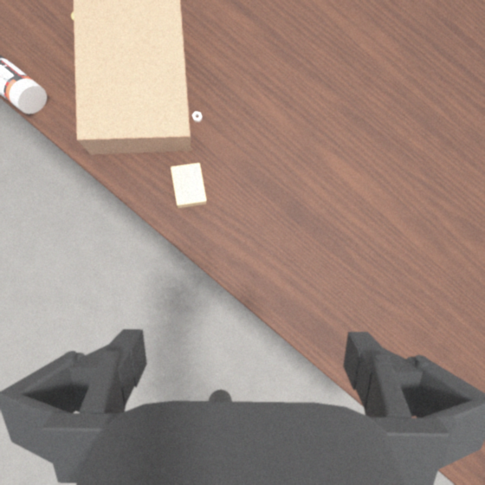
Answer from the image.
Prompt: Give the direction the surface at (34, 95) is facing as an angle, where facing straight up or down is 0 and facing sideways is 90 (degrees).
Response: Around 90 deg

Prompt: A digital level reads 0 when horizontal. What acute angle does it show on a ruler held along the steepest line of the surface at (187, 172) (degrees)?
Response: Around 0 deg

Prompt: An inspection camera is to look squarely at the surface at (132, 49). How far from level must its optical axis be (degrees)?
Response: Around 90 deg

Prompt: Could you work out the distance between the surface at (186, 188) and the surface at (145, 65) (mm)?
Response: Around 187 millimetres

